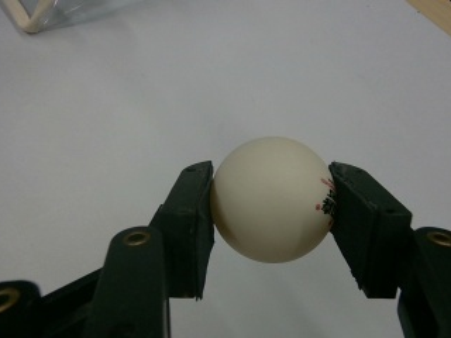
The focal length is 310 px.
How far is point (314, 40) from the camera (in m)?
0.292
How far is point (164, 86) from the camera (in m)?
0.243
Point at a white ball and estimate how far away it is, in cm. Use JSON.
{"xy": [272, 199], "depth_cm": 8.2}
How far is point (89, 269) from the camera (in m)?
0.179
